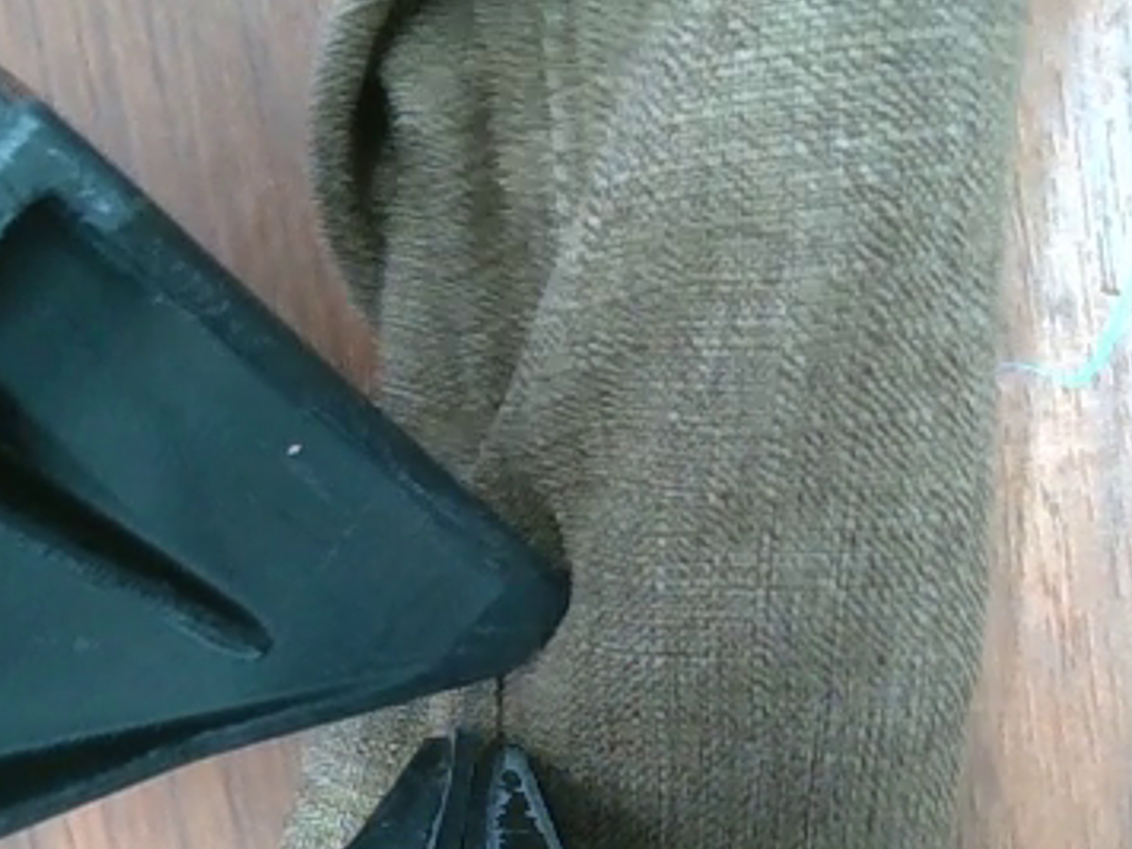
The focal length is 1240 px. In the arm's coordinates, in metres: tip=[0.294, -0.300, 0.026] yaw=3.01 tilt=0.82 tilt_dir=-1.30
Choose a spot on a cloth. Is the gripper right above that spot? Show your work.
Cloth: at (669, 65)
Where the gripper would land: (515, 752)
Gap right in the picture ≈ 0.024 m
Gap up in the picture ≈ 0.078 m
Picture right, in the arm's axes = (cos(yaw), sin(yaw)) = (cos(3.01), sin(3.01)) = (-0.991, 0.131)
Picture up, in the arm's axes = (-sin(yaw), cos(yaw)) = (-0.131, -0.991)
Move = gap right * picture right + gap up * picture up = 0.024 * (-0.991, 0.131) + 0.078 * (-0.131, -0.991) = (-0.034, -0.074) m
Goal = tip + move = (0.294, -0.300) + (-0.034, -0.074) = (0.260, -0.374) m
Length of the move = sqrt((-0.034)^2 + (-0.074)^2) = 0.081 m
Lined up (within 0.02 m)? 0.081 >= 0.02, so no
